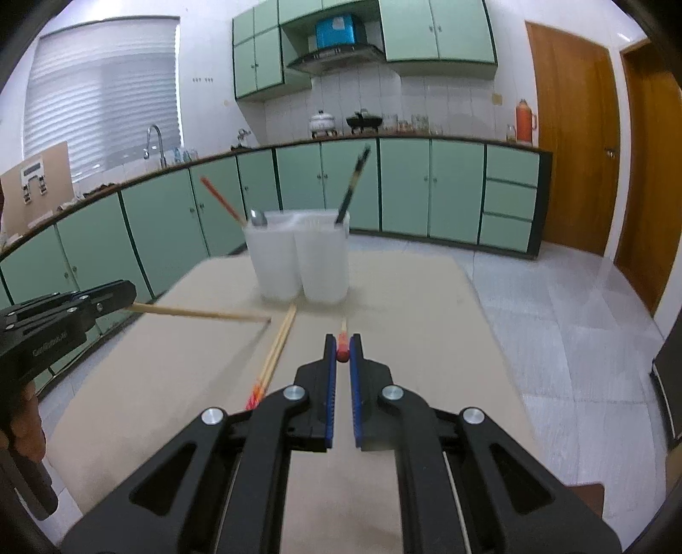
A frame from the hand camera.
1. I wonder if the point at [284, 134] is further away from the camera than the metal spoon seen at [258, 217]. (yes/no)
yes
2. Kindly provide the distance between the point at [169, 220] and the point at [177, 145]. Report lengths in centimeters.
Straight line: 89.8 centimeters.
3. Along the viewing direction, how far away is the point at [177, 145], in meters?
Roughly 1.645 meters.
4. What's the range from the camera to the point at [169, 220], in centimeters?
Roughly 129.7 centimeters.
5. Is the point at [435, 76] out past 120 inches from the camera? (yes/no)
no
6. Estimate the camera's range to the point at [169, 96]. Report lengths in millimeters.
Maybe 1396 millimeters.
